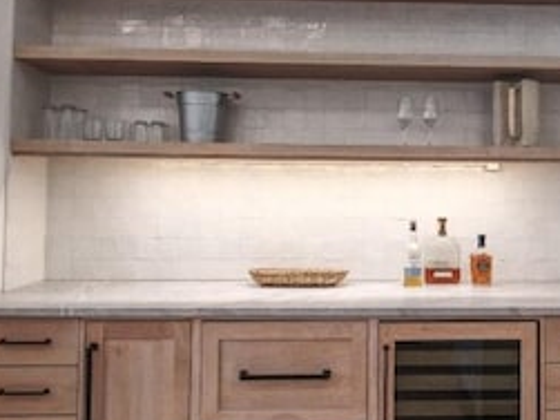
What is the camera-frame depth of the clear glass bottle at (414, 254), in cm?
302.1
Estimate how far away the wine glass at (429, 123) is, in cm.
300.0
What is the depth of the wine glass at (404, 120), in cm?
300.0
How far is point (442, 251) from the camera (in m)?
3.041
